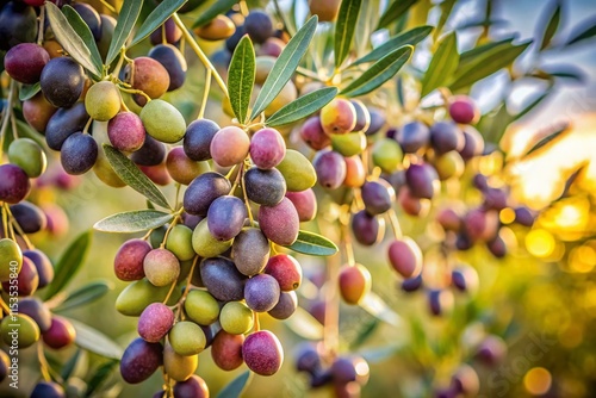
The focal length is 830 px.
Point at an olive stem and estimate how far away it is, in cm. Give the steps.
Location: (199, 53)
Edge pixels: (173, 14), (229, 95)
Size in the image = sqrt((229 - 173)^2 + (95 - 14)^2) = 98 px
Real size ≈ 4.5 cm
Distance = focal length * real size / size in the image = 830 * 4.5 / 98 = 38.1 cm
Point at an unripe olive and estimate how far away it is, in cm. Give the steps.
Location: (163, 122)
Edge pixels: (144, 106), (182, 137)
Size in the image = sqrt((182 - 144)^2 + (137 - 106)^2) = 49 px
Real size ≈ 2.0 cm
Distance = focal length * real size / size in the image = 830 * 2.0 / 49 = 33.9 cm
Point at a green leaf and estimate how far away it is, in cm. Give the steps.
Location: (285, 66)
Edge pixels: (252, 118), (316, 16)
Size in the image = sqrt((316 - 252)^2 + (118 - 16)^2) = 120 px
Real size ≈ 5.2 cm
Distance = focal length * real size / size in the image = 830 * 5.2 / 120 = 36.0 cm
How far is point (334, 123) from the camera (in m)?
0.390
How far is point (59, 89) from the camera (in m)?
0.347
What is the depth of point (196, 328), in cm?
35.4
